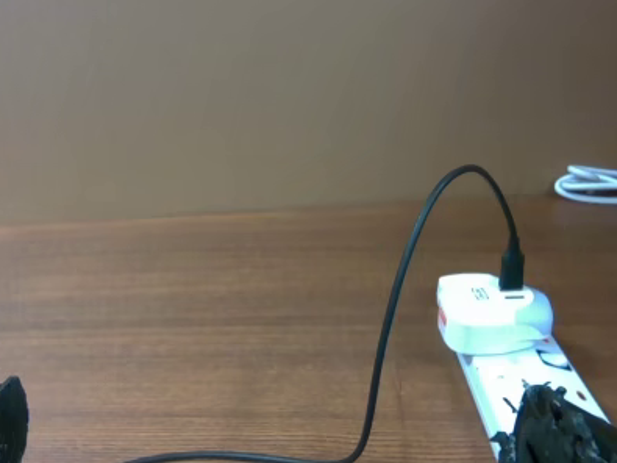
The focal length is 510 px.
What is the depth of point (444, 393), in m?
0.34
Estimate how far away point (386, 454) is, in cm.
29.7
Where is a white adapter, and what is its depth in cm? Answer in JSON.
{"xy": [497, 321], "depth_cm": 32.1}
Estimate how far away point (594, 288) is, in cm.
42.6
